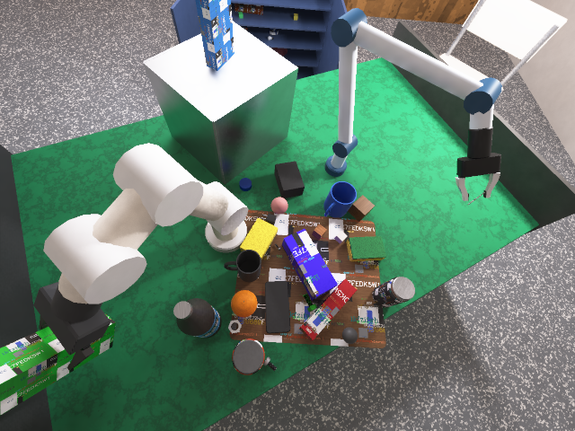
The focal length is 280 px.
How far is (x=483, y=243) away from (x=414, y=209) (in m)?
0.261

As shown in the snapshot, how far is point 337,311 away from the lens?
78.0 centimetres

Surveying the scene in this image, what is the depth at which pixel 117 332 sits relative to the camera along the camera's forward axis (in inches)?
28.74

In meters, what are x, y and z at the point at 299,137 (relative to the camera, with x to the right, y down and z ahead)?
(0.048, -0.306, 1.086)

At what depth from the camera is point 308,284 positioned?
0.778 metres

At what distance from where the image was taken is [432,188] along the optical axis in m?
1.051

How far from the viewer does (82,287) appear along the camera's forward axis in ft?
1.270

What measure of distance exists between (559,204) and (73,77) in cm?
283.1

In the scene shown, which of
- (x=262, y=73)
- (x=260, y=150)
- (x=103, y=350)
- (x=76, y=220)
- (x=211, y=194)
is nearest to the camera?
(x=76, y=220)

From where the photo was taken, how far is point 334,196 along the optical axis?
3.207ft

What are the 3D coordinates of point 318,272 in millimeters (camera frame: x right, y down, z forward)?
(89, 164, 791)

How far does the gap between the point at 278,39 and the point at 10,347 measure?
7.033 feet

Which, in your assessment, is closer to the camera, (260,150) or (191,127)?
(191,127)

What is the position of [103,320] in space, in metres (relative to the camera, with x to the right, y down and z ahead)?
(-0.332, 0.189, 0.498)

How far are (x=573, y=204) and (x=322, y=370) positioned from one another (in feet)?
3.904

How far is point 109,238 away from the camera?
0.413 metres

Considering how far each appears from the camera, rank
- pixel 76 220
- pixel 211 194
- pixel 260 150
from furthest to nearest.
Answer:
pixel 260 150
pixel 211 194
pixel 76 220

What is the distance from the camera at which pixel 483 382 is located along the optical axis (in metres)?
1.393

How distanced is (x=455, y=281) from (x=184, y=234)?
154.3cm

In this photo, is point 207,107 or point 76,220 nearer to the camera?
point 76,220

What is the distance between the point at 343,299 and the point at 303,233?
223 millimetres

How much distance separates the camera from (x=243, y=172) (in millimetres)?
988

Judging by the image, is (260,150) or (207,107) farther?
(260,150)
